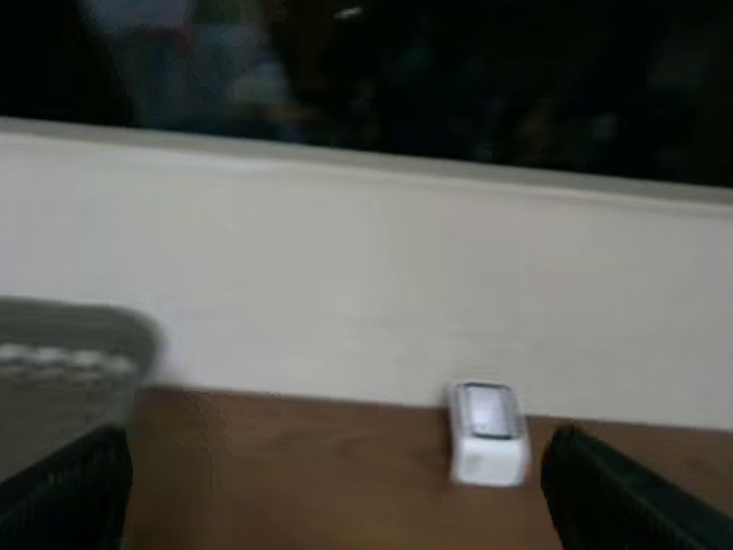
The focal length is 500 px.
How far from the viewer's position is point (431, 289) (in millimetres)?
694

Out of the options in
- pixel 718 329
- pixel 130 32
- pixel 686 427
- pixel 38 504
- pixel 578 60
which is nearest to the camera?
pixel 38 504

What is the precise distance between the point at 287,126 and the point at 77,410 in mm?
397

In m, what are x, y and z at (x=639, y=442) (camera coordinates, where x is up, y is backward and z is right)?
(-0.255, -0.778, 0.414)

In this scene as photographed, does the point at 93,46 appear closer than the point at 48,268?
Yes

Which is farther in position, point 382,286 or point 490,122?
point 382,286

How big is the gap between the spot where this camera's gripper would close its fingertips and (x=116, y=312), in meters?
0.399

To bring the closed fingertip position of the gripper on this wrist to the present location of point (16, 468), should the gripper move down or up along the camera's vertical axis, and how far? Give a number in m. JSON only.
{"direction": "down", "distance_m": 0.164}

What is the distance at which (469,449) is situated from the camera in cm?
64.2

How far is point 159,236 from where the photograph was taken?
0.641 m

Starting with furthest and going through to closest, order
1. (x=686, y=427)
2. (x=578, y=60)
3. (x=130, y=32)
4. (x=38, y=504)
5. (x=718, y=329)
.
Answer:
(x=686, y=427), (x=718, y=329), (x=578, y=60), (x=130, y=32), (x=38, y=504)

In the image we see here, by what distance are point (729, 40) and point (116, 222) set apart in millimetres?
778

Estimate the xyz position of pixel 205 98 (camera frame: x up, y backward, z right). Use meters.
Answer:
(0.216, -0.595, -0.198)

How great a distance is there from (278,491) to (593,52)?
65.2cm

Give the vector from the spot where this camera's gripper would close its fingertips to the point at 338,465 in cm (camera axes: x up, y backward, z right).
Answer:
(-22.0, -56.6, -3.2)

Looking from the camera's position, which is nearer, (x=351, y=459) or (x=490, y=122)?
(x=490, y=122)

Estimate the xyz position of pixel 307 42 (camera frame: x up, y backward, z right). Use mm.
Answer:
(272, -574, -69)

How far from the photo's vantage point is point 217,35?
0.564 m

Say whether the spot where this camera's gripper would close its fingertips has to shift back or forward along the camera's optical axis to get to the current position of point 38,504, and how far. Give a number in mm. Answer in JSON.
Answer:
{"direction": "back", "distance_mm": 29}

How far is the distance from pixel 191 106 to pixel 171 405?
0.423 metres

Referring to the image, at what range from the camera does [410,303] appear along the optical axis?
0.703 metres

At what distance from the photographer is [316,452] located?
26.53 inches

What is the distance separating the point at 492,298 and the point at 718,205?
303 mm

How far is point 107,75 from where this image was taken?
57.7 centimetres

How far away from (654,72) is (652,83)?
0.040 feet

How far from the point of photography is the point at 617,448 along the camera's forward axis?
0.761 metres

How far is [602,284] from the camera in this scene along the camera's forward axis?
70.3 cm
